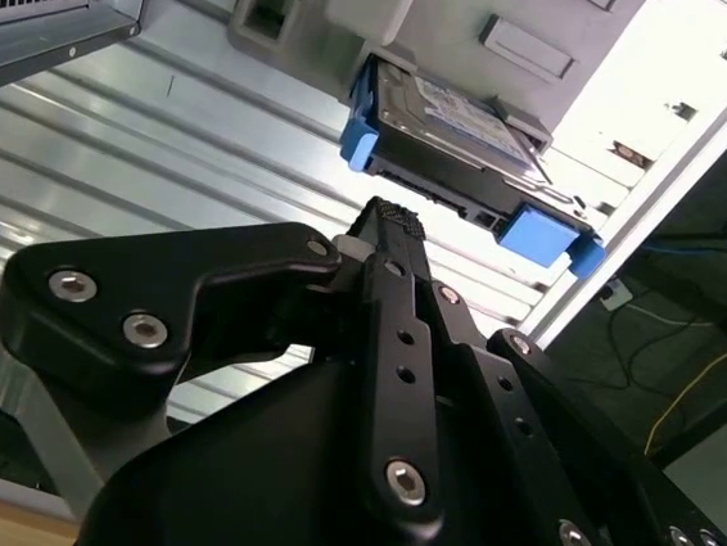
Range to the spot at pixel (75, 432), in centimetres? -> about 6.3 centimetres
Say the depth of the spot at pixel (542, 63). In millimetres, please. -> about 304 millimetres
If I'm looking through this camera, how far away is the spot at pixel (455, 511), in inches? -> about 2.8 inches
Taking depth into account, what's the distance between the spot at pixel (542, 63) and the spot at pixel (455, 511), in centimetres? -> about 29.8 centimetres
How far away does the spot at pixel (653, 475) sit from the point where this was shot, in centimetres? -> about 9.3 centimetres
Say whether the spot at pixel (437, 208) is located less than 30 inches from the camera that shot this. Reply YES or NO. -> YES
